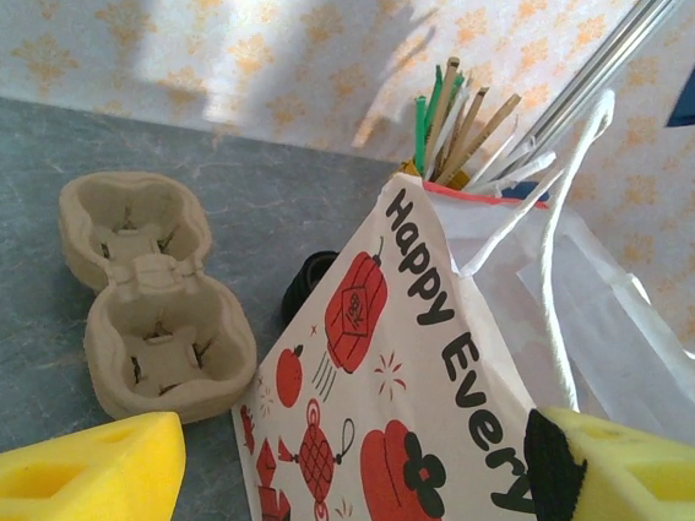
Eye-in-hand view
less depth (the spot at (16,286) vs the spot at (314,342)) = The spot at (314,342).
camera depth of the spot at (644,275) = 75.5 cm.
the spot at (644,275) to the spot at (459,123) dist = 42.9 cm.
